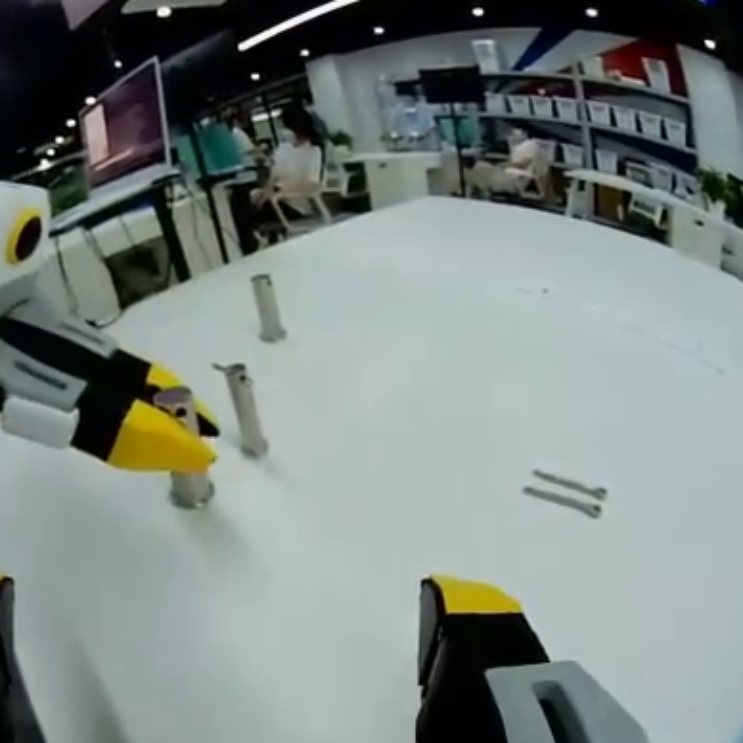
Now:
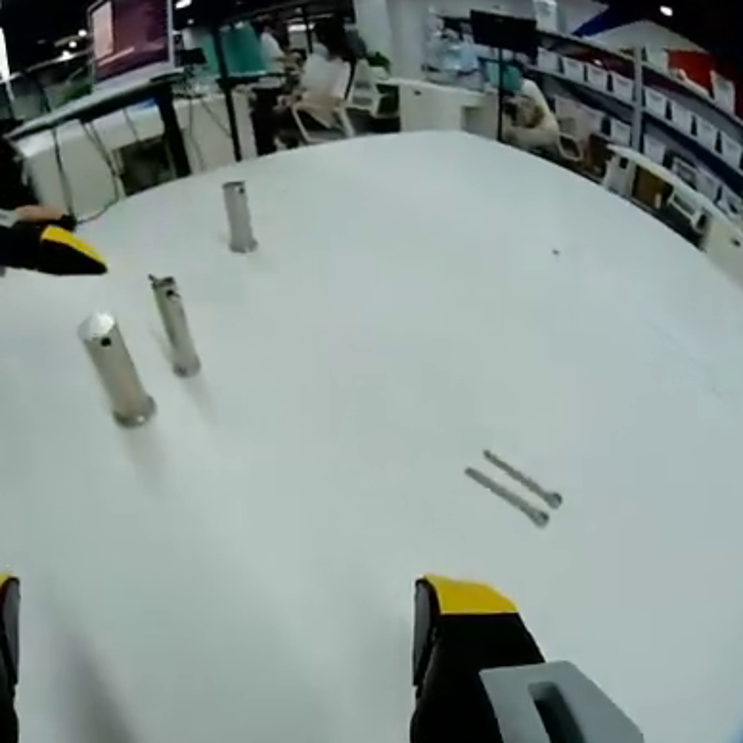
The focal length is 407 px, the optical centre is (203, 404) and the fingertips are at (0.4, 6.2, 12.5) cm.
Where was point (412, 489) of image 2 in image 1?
[480, 514]
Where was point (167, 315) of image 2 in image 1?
[238, 400]
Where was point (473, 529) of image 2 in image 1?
[539, 534]
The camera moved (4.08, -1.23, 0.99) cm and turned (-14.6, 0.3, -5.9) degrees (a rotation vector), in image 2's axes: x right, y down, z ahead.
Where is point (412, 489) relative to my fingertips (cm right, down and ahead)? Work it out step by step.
Match in image 1: (480, 514)
Lens distortion: too large to triangulate
Depth by eye ≈ 16.8 cm
Right of the camera ≈ 9.7 cm
Down from the camera ≈ 4.0 cm
Offset = (right, down, depth) - fingertips = (9.7, 4.0, 16.8) - (0.4, 6.2, 12.5) = (9.3, -2.2, 4.3) cm
Would closing now pinch that exact spot? no
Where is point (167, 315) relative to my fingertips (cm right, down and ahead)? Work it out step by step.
Match in image 1: (238, 400)
Lens distortion: small
Corrected for the turn = (238, 400) rotated by (14.6, -0.3, 5.9) degrees = (243, 298)
Shift in x = 243 - 167 = 76 px
Pixels from centre = 243 - 203 = 40 px
Depth = (focal length · move right - pixels from centre · move ahead) / shift = (407 · 4.08 - 40 · 0.99) / 76 = (1660.56 - 39.6) / 76 = 1620.96 / 76 = 21.3 cm
Right of the camera = (x - centre x) · depth / focal length = (167 - 203) · 21.3 / 407 = -1.9 cm
Down from the camera = (y - centre y) · depth / focal length = (315 - 404) · 21.3 / 407 = -4.7 cm
Offset = (right, down, depth) - fingertips = (-1.9, -4.7, 21.3) - (0.4, 6.2, 12.5) = (-2.3, -10.9, 8.8) cm
Would closing now pinch that exact spot? no
